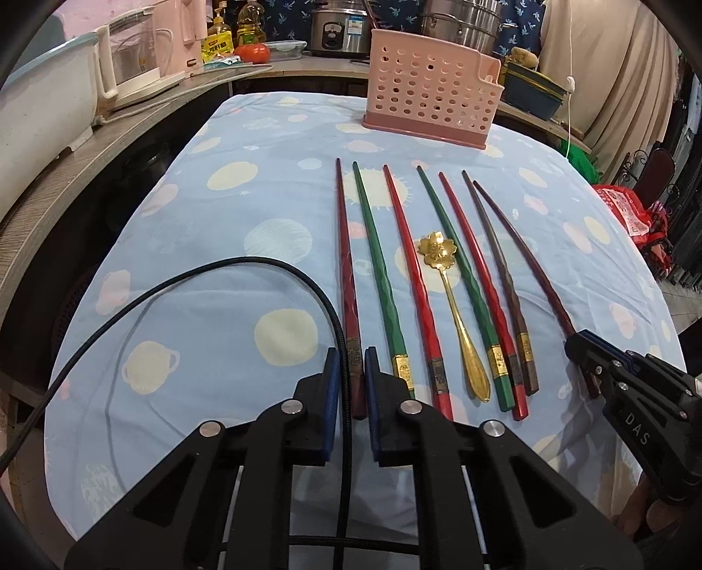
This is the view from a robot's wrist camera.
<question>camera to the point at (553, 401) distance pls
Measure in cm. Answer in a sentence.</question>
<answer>The point at (553, 401) has a depth from the camera of 12.1 cm.</answer>
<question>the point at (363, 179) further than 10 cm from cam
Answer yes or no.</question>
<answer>Yes.</answer>
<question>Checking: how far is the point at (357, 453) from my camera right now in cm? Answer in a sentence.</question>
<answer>From where the picture was taken, the point at (357, 453) is about 10.7 cm away.</answer>
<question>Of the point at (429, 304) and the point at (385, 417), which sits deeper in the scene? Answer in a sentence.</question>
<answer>Between the point at (429, 304) and the point at (385, 417), the more distant from the lens is the point at (429, 304).</answer>
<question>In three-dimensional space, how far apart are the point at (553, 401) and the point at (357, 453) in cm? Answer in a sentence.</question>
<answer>A string stretched from the point at (553, 401) to the point at (357, 453) would measure 12.3 cm.</answer>
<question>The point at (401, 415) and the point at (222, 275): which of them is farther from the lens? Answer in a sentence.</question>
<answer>For the point at (401, 415) versus the point at (222, 275), the deeper object is the point at (222, 275).</answer>
